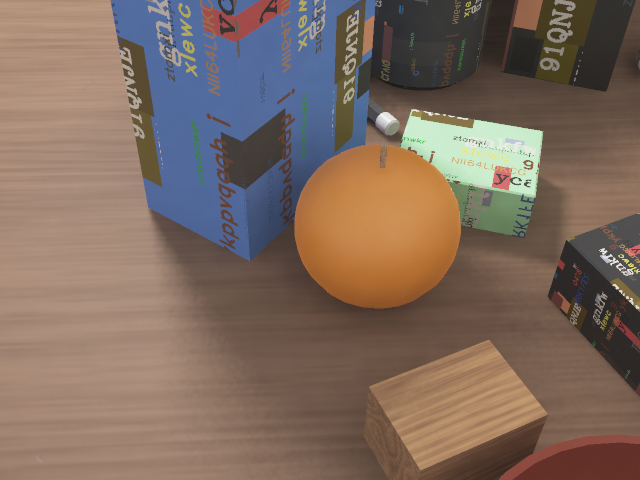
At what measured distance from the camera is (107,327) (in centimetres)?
32.8

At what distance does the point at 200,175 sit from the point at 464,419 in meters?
0.155

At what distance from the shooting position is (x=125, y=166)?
405 mm

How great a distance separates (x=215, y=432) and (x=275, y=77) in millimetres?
140

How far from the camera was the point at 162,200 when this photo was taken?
0.370 metres

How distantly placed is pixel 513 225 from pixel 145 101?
0.582ft

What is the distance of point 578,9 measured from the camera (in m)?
0.436

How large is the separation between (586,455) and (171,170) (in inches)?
8.20

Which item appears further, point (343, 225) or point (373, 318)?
point (373, 318)

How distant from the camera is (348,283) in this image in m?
0.306

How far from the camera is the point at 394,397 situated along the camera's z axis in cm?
26.8

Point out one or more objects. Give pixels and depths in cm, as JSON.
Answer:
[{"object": "block", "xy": [453, 418], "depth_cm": 26.2}]

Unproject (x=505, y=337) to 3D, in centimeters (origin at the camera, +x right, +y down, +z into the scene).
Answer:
(7.8, 4.1, 32.8)

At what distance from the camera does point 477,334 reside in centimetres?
32.9

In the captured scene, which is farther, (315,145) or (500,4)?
(500,4)

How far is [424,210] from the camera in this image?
299mm

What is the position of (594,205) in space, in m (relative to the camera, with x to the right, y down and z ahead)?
(0.137, -0.017, 0.390)

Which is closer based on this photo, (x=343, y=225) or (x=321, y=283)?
(x=343, y=225)
